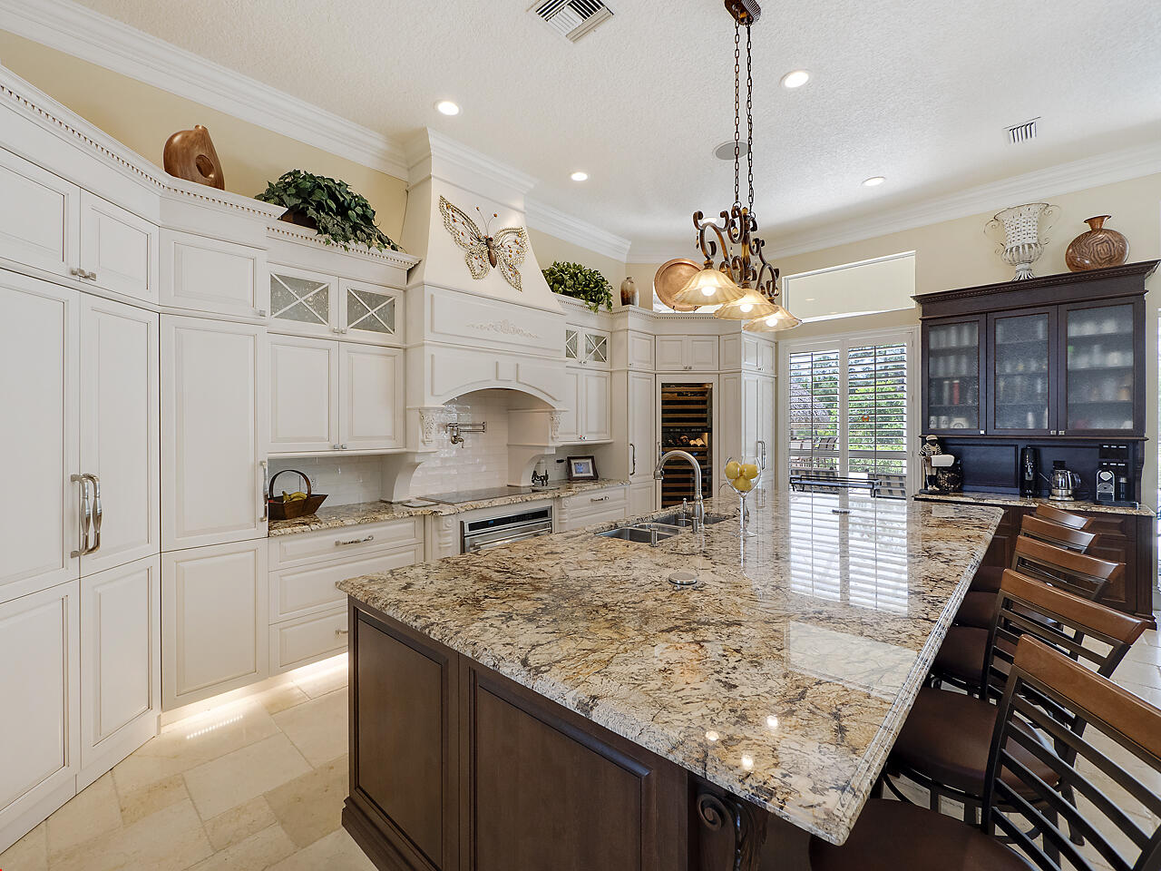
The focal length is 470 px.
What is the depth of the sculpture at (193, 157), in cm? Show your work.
Endpoints: (197, 124), (197, 183)
True size ≈ 30.7 cm
Size in the image = 183 - 124 = 59 px
Depth = focal length · true size / size in the image = 470 · 30.7 / 59 = 244.6 cm
